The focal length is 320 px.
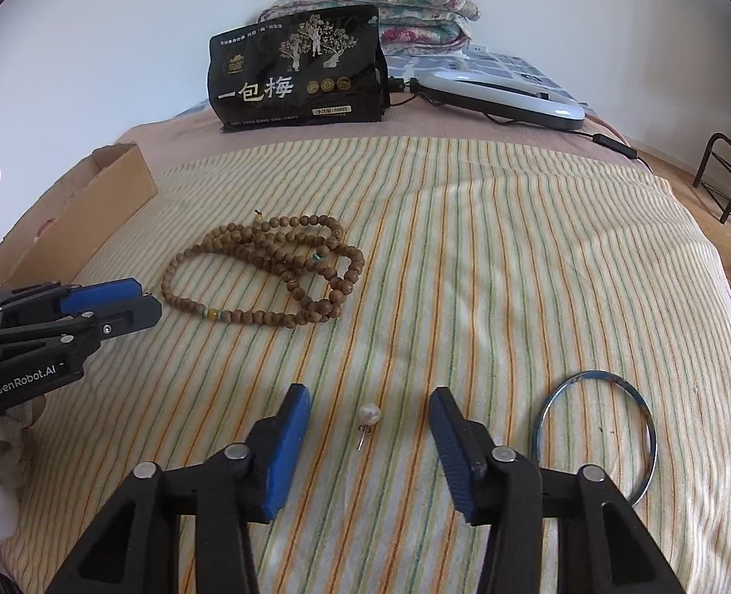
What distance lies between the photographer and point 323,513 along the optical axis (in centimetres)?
9.7

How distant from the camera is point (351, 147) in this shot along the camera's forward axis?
27.3 cm

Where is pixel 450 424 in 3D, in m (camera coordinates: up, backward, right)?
(-0.038, -0.089, 0.026)

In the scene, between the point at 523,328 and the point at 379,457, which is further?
the point at 523,328

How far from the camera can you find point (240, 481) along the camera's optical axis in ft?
0.212

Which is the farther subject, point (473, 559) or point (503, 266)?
point (503, 266)

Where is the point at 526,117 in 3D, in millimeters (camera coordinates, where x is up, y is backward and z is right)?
(214, -299, 190)

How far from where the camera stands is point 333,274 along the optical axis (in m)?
0.151

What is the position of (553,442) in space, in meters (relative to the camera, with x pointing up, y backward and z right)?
(-0.058, -0.103, 0.076)

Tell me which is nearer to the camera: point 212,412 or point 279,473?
point 279,473

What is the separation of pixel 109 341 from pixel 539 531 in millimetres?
230

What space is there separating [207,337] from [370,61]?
322 mm

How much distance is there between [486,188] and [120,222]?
33.8 cm

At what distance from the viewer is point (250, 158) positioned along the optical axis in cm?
28.7

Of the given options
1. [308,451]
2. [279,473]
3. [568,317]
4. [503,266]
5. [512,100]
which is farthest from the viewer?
[512,100]

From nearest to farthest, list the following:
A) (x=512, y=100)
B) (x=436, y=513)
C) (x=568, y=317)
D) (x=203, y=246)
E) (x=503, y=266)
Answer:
(x=436, y=513)
(x=568, y=317)
(x=503, y=266)
(x=203, y=246)
(x=512, y=100)

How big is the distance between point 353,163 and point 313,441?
0.216 meters

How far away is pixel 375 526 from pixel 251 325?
0.363ft

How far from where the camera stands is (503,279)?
0.158 meters

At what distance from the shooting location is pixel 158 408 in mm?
127

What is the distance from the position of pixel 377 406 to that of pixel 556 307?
10.4cm

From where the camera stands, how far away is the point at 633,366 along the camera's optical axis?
0.382 feet

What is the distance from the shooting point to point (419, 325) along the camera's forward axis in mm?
146
